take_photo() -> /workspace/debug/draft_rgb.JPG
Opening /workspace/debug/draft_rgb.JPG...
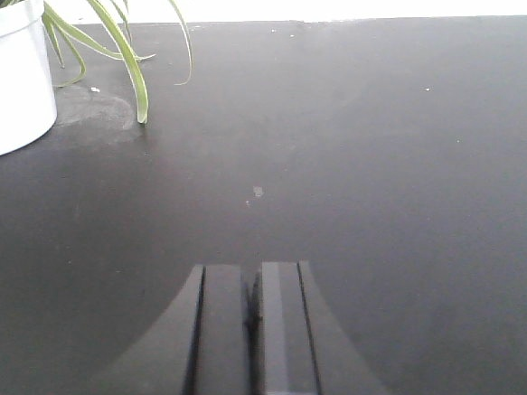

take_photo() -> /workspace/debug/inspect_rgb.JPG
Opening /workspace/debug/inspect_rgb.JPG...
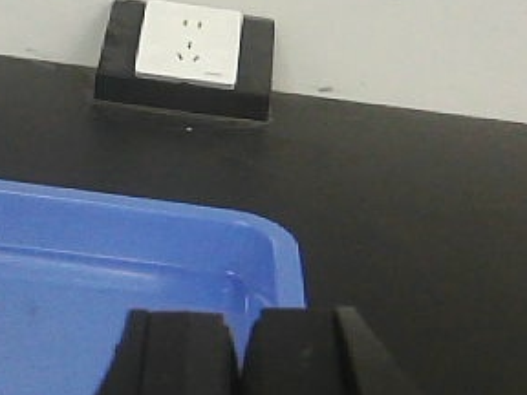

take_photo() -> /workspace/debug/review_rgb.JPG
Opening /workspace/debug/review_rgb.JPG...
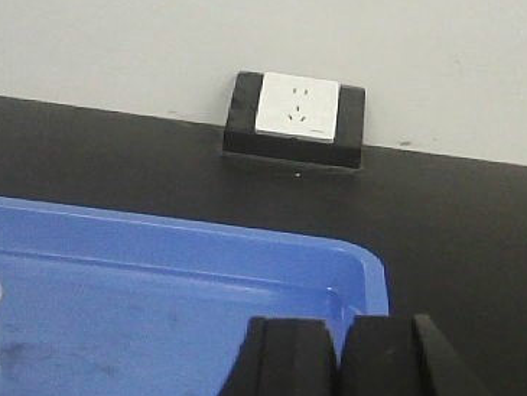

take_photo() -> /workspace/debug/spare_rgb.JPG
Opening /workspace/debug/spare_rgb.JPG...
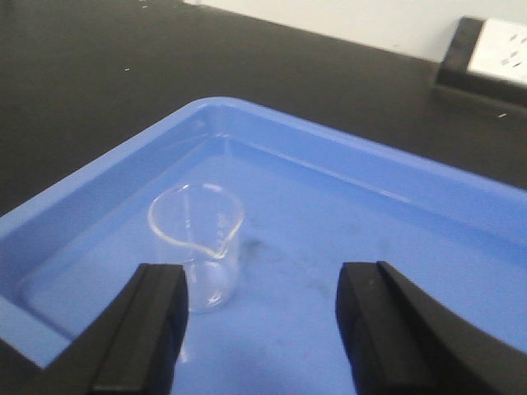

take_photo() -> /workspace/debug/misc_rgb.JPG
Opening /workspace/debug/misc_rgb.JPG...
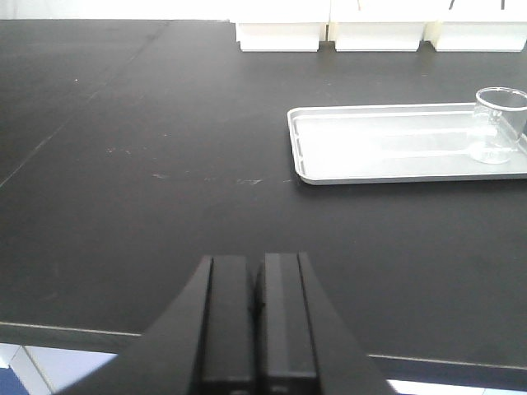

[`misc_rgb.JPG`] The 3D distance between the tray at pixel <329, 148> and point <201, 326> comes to 35.2 cm.
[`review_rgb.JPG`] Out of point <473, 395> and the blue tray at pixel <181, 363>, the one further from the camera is the blue tray at pixel <181, 363>.
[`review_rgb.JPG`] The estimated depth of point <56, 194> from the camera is 61.8 cm.
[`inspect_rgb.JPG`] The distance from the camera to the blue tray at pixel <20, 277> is 47.9 cm.
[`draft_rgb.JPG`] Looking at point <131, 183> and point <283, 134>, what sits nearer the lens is point <131, 183>.
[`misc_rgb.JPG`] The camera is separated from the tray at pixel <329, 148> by 41.8 cm.
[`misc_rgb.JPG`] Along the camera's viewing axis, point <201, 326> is 8.2 cm out.
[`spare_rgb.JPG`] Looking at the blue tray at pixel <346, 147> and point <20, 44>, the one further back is point <20, 44>.
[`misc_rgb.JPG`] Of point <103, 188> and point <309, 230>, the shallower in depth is point <309, 230>.
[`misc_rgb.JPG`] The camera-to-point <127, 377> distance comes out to 6.6 cm.
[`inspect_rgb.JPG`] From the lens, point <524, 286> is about 56.1 cm away.
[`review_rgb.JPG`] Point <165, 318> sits 46.0 cm from the camera.
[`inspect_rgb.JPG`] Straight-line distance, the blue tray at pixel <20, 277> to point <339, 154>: 30.4 cm.
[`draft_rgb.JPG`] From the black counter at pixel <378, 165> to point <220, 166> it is 13.9 cm.
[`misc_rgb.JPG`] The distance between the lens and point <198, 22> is 87.5 cm.
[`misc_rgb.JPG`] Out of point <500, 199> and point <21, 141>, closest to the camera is point <500, 199>.
